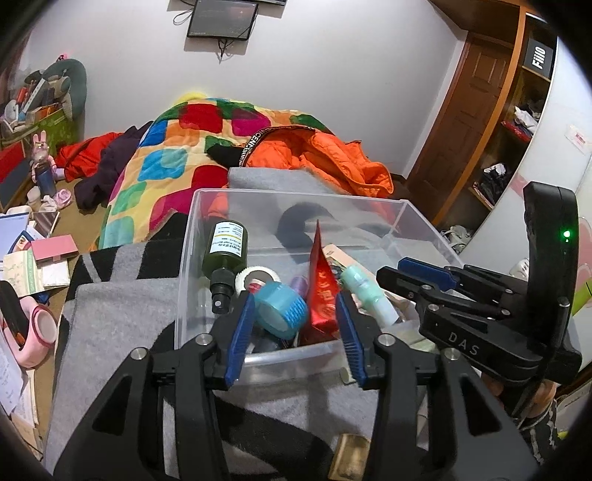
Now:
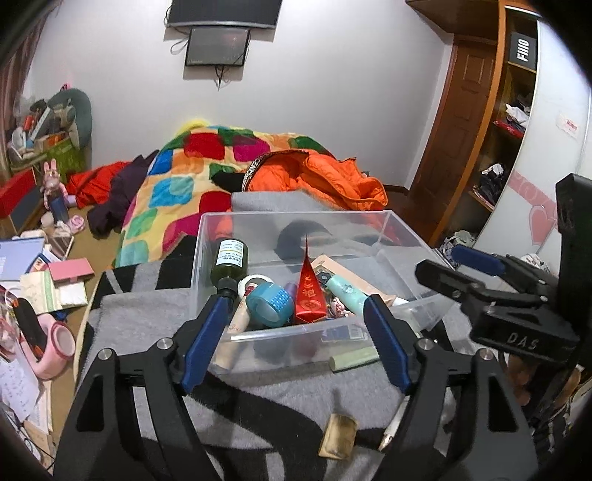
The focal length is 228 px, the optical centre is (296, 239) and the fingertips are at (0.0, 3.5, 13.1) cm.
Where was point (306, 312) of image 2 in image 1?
[324, 320]
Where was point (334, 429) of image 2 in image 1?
[348, 450]
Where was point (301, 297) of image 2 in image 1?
[316, 300]
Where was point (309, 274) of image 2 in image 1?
[323, 269]
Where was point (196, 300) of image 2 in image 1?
[186, 293]
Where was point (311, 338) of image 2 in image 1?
[324, 346]
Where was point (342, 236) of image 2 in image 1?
[349, 224]
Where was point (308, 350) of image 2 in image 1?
[318, 360]
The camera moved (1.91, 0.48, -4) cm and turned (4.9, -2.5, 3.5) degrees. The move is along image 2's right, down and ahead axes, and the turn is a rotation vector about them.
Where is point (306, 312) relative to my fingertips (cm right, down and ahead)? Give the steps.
Same point in image 1: (324, 320)
Lens distortion: small
Corrected for the turn = (324, 320) rotated by (-4.9, 2.5, -3.5) degrees = (341, 341)
Parallax in x = 341 − 306 = 35 px
Pixels from centre = 341 − 296 = 45 px
Depth = (focal length × move right − pixels from centre × move ahead) / parallax = (228 × 1.91 − 45 × (-4)) / 35 = (435.48 − (-180)) / 35 = 615.48 / 35 = 17.6 cm
Right of the camera ≈ 0.8 cm
Down from the camera ≈ 5.9 cm
Offset = (right, down, depth) − fingertips = (0.8, 5.9, 17.6) − (0.0, 3.5, 13.1) = (0.8, 2.4, 4.5) cm
Would the fingertips close on that exact spot? no
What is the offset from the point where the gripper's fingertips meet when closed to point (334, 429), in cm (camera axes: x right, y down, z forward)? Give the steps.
Same point in image 1: (348, 450)
Lens distortion: too large to triangulate
Estimated depth ≈ 12.7 cm
Right of the camera ≈ 2.9 cm
Down from the camera ≈ 14.6 cm
Offset = (right, down, depth) − fingertips = (2.9, 14.6, 12.7) − (0.0, 3.5, 13.1) = (2.9, 11.1, -0.4) cm
Would the fingertips close on that exact spot? no
